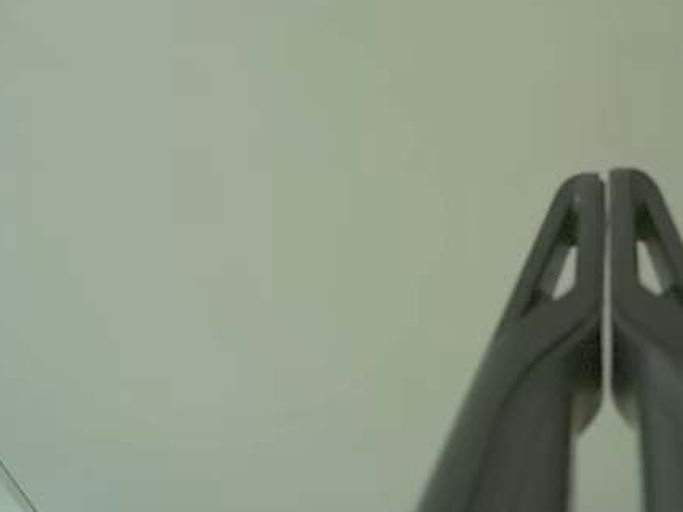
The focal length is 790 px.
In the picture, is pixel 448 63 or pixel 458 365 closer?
pixel 448 63

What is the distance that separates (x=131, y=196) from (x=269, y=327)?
0.221m

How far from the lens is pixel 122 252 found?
96.1 centimetres

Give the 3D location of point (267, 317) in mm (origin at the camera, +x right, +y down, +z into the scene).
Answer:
(-78, 69, 999)

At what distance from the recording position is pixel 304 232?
2.982 feet

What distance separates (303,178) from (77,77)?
0.226 meters

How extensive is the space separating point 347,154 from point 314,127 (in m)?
0.044

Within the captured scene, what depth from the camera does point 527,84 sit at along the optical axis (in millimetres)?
742

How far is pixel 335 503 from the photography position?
4.023ft

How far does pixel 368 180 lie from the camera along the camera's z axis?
85.0 cm

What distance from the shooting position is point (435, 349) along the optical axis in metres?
1.000

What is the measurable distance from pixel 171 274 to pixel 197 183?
0.133m

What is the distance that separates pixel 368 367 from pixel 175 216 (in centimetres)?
29.8

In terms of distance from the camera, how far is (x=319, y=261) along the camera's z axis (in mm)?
932

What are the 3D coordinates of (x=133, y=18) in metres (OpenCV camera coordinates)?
(-0.184, -0.216, 0.770)

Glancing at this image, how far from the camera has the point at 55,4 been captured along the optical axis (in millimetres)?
775

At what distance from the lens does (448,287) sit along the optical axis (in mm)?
932

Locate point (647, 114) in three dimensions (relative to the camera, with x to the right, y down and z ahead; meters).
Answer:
(0.298, -0.136, 0.738)

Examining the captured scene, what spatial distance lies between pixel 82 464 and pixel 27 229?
395 mm
